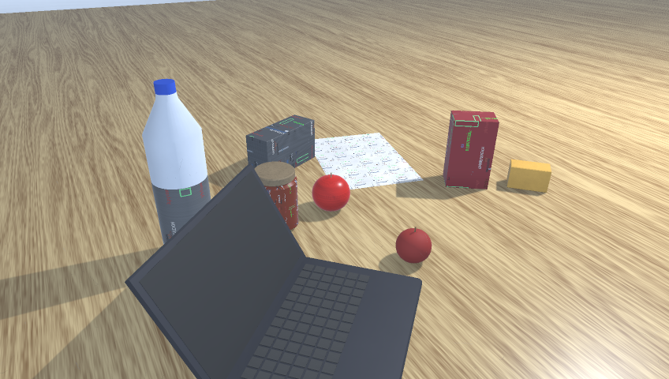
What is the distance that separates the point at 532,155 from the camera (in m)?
1.237

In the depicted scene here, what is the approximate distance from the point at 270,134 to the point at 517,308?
2.054 feet

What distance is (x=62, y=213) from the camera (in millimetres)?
978

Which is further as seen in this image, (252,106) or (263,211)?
(252,106)

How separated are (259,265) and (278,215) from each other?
0.110 meters

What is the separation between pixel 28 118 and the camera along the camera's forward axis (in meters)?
1.450

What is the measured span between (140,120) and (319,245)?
2.738ft

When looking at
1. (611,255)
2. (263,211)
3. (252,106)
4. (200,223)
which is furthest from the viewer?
(252,106)

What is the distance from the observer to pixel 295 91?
5.573ft

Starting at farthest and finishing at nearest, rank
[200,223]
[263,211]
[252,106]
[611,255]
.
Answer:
[252,106], [611,255], [263,211], [200,223]

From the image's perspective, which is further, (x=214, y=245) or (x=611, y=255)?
(x=611, y=255)

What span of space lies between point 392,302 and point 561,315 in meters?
0.255

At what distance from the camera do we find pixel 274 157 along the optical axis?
1092mm

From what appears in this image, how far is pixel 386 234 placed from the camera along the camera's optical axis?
3.015 ft

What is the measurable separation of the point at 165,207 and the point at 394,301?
1.266ft

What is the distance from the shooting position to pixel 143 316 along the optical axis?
2.379 ft

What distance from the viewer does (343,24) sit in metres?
2.834

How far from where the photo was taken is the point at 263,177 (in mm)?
864

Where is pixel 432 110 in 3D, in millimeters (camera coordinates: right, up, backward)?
(311, 251, -1536)

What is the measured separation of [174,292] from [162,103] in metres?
0.290

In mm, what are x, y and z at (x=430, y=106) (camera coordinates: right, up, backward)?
(308, 265, -1562)

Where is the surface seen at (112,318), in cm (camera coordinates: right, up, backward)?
(-32.9, -19.1, -72.0)
